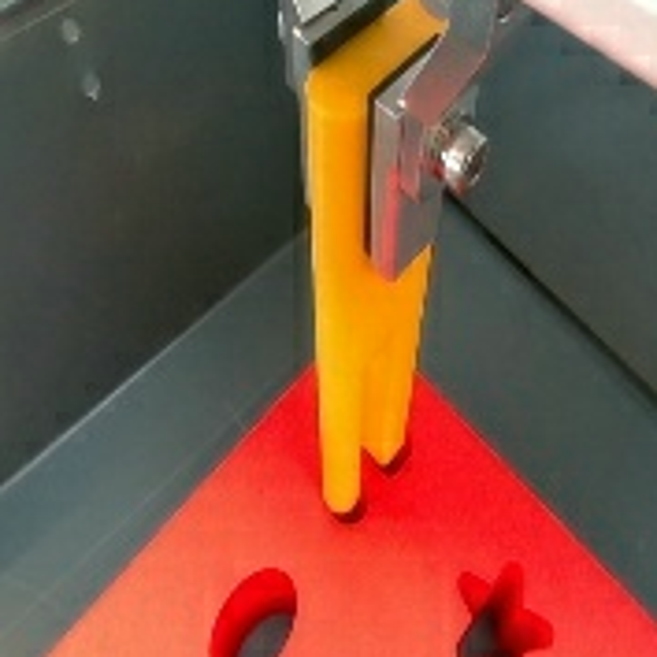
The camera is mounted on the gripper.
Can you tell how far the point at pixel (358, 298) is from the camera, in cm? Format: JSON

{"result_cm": 15.7}

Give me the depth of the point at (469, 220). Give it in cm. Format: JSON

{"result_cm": 37.1}

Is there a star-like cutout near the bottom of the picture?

Yes, at the lower right.

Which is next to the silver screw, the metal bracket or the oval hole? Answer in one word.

Bracket

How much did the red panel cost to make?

Can't tell from the photo.

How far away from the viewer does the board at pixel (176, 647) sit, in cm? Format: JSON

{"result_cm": 21.7}

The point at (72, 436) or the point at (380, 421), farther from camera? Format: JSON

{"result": "point at (72, 436)"}

